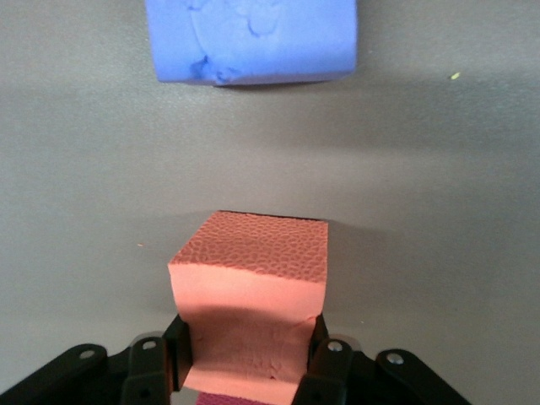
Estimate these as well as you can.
[request] depth from camera for the small matte orange foam block at (254, 291)
[reply] The depth is 12.0 centimeters.
[request] depth from camera for the spot at pixel (313, 369)
[reply] The depth is 10.0 centimeters.
[request] depth from camera for the spot at pixel (401, 176)
[reply] The depth is 15.8 centimeters.
[request] depth from camera for the spot at pixel (98, 216)
[reply] The depth is 18.3 centimeters.
[request] depth from camera for the spot at pixel (72, 207)
[reply] The depth is 18.3 centimeters.
[request] depth from camera for the spot at pixel (504, 63)
[reply] The depth is 13.8 centimeters.
